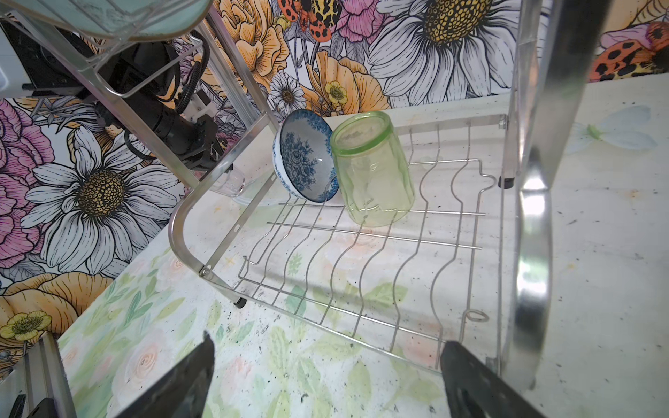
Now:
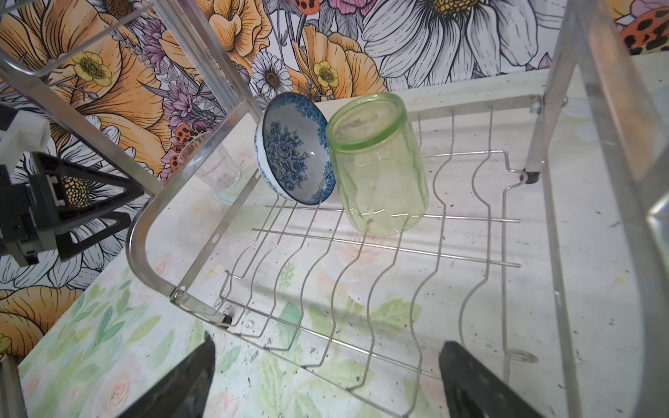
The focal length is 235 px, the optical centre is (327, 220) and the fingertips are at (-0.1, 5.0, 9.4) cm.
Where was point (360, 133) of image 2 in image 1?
[356, 142]
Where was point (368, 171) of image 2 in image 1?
[362, 172]
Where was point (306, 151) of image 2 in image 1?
[315, 158]
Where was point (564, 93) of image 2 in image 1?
[517, 115]
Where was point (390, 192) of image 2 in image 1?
[380, 190]
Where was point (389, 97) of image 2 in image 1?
[379, 114]
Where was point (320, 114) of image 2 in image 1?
[328, 127]
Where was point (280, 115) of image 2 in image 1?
[294, 127]
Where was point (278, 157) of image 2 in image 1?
[291, 162]
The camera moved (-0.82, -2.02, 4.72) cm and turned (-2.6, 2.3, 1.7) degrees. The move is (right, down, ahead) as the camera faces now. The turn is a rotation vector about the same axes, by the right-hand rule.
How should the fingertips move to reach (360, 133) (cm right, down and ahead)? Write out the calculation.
Same point in image 1: (356, 142)
Lens distortion: small
With the camera's turn undone = (356, 142) rotated by (2.6, -2.3, -1.7) degrees = (344, 130)
Parallax in x = 344 - 360 = -16 px
Pixels from centre = 344 - 327 = 17 px
Depth = (focal length · move right - pixels from centre · move ahead) / parallax = (235 · (-0.82) - 17 · 4.72) / (-16) = (-192.7 - 80.24) / (-16) = -272.94 / (-16) = 17.1 cm
Right of the camera ≈ 2.4 cm
Down from the camera ≈ -6.0 cm
Offset = (right, down, depth) - fingertips = (2.4, -6.0, 17.1) - (-0.1, 5.0, 9.4) = (2.5, -11.0, 7.7) cm
If I closed now, would that point be between the fingertips? no
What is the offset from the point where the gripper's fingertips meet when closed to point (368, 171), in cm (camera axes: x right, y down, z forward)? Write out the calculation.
Same point in image 1: (362, 172)
Lens distortion: small
With the camera's turn undone = (362, 172) rotated by (2.6, -2.3, -1.7) degrees = (351, 160)
Parallax in x = 351 - 368 = -17 px
Pixels from centre = 351 - 327 = 24 px
Depth = (focal length · move right - pixels from centre · move ahead) / parallax = (235 · (-0.82) - 24 · 4.72) / (-17) = (-192.7 - 113.28) / (-17) = -305.98 / (-17) = 18.0 cm
Right of the camera ≈ 3.1 cm
Down from the camera ≈ -3.6 cm
Offset = (right, down, depth) - fingertips = (3.1, -3.6, 18.0) - (-0.1, 5.0, 9.4) = (3.2, -8.6, 8.6) cm
If I closed now, would that point be between the fingertips? no
